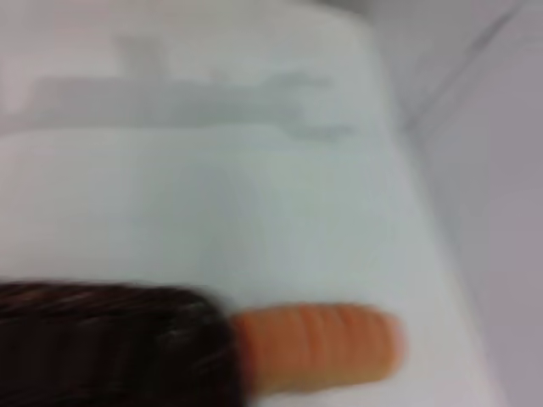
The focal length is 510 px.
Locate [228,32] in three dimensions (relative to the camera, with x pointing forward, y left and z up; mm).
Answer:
(570, 54, 190)

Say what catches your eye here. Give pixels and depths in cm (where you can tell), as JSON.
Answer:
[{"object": "basket", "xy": [110, 348]}, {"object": "bread", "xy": [321, 343], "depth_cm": 35.1}]

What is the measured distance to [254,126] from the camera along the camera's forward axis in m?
0.506

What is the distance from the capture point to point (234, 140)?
48.5 centimetres

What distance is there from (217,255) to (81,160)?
130 millimetres

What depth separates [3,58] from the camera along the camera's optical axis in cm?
42.9

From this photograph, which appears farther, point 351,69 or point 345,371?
point 351,69

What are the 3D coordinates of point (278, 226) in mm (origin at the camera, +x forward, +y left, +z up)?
(450, -1, -19)

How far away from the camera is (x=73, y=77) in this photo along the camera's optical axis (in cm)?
44.7

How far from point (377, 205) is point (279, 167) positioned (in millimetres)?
109

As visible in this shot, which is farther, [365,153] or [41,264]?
[365,153]

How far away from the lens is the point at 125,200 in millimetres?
401

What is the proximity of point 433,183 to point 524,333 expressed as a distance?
0.614 feet

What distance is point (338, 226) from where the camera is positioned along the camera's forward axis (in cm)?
48.0

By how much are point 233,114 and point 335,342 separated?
25.1 cm

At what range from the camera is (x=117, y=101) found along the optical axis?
17.84 inches

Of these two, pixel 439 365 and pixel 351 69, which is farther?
pixel 351 69

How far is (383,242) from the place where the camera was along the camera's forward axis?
19.40 inches
